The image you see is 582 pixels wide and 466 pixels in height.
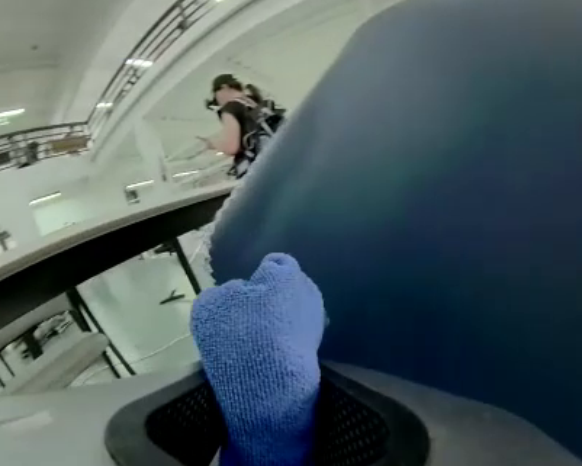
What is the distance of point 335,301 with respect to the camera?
129mm

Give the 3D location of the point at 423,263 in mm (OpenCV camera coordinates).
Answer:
(62, 13, 95)

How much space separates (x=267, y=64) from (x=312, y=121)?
12.781ft

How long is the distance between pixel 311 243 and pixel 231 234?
61 millimetres

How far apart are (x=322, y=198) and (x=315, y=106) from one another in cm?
6.5

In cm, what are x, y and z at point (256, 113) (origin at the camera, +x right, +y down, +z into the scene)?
(-18.4, -66.7, 115.8)

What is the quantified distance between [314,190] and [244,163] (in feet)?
3.907

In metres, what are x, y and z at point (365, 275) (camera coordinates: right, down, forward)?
(0.041, 0.022, 0.116)

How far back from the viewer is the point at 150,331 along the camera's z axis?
50.77 inches

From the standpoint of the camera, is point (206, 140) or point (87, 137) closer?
point (206, 140)

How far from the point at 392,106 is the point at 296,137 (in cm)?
6.3

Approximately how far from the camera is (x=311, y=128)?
0.138m

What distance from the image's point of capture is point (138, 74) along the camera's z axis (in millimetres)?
2810

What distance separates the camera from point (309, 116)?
0.141 meters

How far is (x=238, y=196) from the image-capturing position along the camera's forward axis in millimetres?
158

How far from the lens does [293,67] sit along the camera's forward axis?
10.867ft

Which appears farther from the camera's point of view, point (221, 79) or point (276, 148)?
point (221, 79)

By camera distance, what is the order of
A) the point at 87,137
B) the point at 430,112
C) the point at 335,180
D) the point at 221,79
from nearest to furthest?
the point at 430,112 < the point at 335,180 < the point at 221,79 < the point at 87,137

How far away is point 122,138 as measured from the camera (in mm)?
3182

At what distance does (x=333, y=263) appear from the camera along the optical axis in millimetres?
128

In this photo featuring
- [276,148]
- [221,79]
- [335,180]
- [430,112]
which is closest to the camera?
[430,112]

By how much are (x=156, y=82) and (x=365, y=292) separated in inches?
143.40

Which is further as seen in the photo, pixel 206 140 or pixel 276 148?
pixel 206 140
